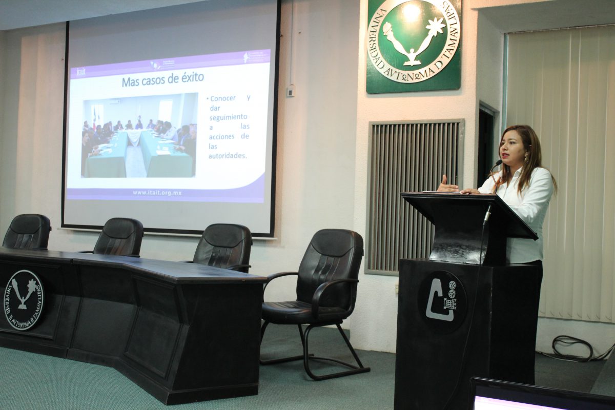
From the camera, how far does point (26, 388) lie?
3.00 meters

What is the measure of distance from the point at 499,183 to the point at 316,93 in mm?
2978

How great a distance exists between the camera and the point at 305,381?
3367 millimetres

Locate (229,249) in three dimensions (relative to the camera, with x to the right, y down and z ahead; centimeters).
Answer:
(-59, 33, 426)

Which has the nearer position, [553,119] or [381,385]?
[381,385]

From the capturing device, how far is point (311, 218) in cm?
535

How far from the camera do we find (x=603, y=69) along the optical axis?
4219 mm

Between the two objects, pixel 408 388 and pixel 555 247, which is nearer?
pixel 408 388

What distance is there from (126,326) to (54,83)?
440 centimetres

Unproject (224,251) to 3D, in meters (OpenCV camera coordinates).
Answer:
(-0.63, 0.35, 4.29)

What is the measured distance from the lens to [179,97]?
229 inches

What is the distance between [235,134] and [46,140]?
274cm

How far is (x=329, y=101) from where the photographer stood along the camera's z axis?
5.29 meters

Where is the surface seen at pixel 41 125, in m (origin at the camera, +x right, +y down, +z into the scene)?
(-3.21, -0.96, 6.82)

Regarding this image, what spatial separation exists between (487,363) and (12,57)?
23.1ft

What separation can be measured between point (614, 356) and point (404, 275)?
1493 millimetres

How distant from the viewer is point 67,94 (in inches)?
255

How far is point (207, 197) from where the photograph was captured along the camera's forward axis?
5664 millimetres

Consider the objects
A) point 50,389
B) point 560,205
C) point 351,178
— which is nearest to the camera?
point 50,389

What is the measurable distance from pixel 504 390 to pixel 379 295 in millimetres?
3502

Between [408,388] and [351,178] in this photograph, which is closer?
[408,388]

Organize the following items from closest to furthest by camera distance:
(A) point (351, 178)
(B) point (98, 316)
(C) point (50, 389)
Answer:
(C) point (50, 389) → (B) point (98, 316) → (A) point (351, 178)

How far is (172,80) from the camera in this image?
5883 millimetres
